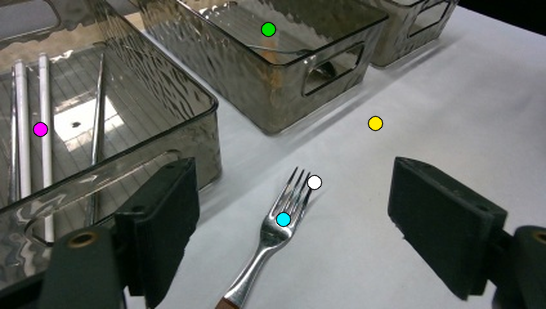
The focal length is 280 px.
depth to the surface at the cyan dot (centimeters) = 21.0
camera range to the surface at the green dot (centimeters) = 38.7
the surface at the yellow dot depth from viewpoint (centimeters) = 28.4
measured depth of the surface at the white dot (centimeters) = 22.5
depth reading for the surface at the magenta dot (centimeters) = 24.8
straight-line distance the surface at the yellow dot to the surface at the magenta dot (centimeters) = 31.5
